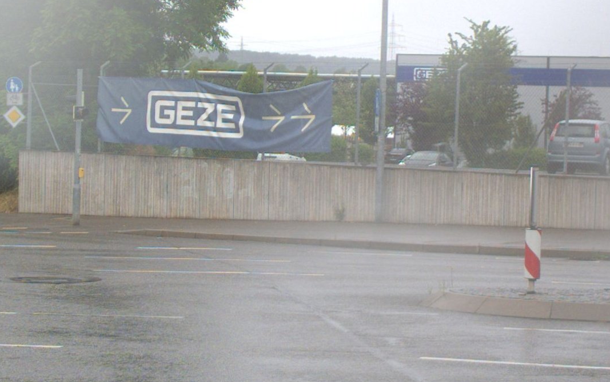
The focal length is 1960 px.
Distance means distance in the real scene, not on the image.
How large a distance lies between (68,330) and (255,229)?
1984 cm

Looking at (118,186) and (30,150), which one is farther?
(30,150)

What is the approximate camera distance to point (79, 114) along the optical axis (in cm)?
4895

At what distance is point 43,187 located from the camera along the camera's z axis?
4668 centimetres

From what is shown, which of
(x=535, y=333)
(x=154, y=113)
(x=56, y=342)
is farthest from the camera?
(x=154, y=113)

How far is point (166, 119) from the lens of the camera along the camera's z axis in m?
44.1

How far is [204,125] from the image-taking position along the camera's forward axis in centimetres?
4338

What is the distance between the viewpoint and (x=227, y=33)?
49.5 m

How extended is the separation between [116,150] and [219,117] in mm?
3303

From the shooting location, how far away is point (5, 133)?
52.6 metres

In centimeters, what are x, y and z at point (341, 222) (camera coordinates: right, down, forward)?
(74, 64, 4030)

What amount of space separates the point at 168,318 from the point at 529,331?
3448 millimetres

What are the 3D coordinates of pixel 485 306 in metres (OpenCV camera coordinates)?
(1.77, 1.13, 19.42)

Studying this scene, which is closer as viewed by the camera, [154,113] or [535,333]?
[535,333]

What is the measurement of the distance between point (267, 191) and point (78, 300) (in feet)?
71.9

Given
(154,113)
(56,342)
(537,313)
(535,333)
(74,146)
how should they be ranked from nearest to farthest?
(56,342) → (537,313) → (535,333) → (154,113) → (74,146)

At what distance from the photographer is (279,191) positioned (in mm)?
41837

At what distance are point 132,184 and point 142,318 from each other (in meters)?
26.6

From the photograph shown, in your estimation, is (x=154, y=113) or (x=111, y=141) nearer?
(x=154, y=113)

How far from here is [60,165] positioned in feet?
152

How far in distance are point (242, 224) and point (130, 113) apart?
6.61m

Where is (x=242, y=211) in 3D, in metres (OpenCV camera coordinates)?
(-1.37, 0.45, 42.57)

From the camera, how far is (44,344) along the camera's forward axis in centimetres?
1557
